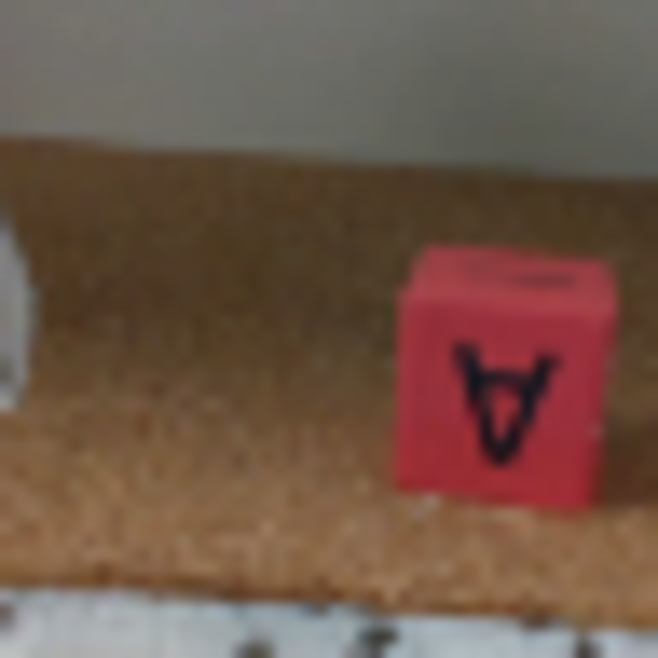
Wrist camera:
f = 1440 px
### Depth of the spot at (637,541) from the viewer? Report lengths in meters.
0.236 m

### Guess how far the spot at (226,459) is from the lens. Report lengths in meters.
0.259 m

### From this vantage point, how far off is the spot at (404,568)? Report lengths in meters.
0.223 m

